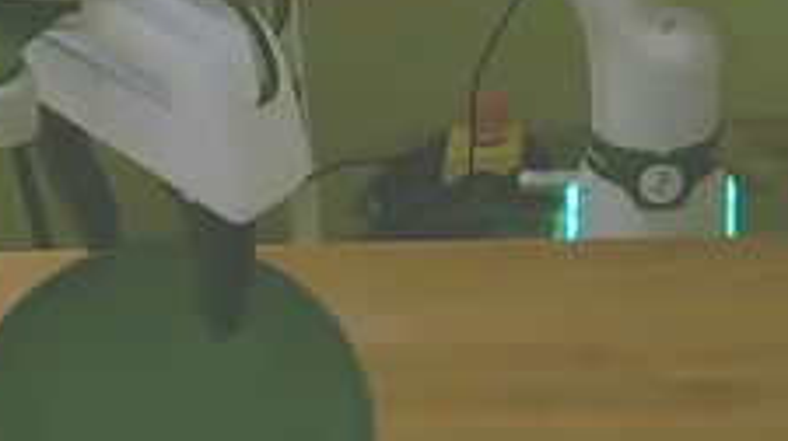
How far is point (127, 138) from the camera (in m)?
0.512
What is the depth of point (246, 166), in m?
0.474
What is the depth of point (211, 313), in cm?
57.6
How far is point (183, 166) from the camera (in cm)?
49.2
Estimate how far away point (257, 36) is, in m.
0.442
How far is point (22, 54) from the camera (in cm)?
53.6
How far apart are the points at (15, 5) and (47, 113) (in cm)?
9.6
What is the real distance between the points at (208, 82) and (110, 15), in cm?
4.8
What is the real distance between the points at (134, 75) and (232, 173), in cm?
5.4
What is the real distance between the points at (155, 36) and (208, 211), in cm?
9.1
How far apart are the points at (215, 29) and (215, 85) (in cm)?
1.8
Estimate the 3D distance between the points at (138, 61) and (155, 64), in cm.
1.7
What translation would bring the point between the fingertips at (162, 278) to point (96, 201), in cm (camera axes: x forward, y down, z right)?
0.2, -3.5, -3.1
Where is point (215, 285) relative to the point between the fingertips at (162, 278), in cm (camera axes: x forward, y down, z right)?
-5.3, 0.5, 3.3
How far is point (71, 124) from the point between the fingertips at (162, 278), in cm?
7.9
